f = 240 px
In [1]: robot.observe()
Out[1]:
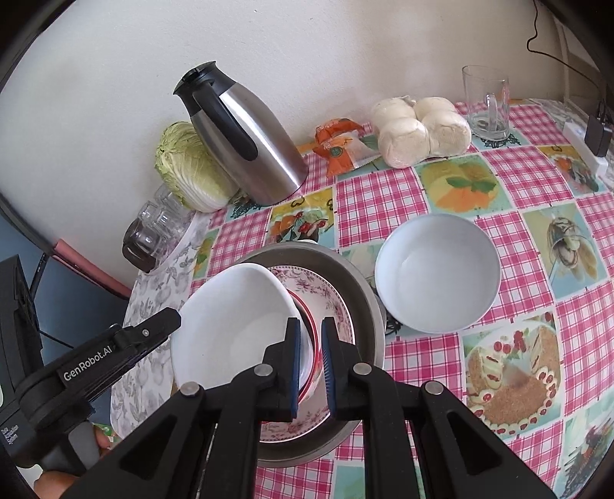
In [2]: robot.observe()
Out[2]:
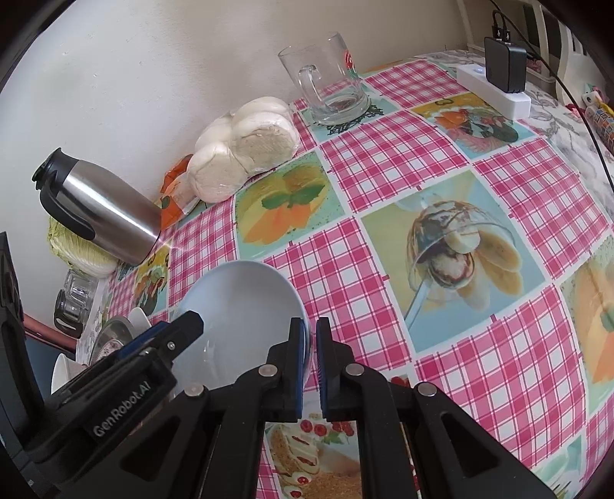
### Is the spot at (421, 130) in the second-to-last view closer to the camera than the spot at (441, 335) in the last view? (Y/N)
N

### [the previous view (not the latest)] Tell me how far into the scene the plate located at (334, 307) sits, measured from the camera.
214mm

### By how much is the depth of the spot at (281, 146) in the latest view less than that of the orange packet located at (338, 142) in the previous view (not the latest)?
98mm

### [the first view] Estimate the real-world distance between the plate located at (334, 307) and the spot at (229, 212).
355mm

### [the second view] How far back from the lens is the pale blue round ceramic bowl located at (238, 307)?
171mm

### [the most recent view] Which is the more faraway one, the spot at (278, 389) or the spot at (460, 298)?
The spot at (460, 298)

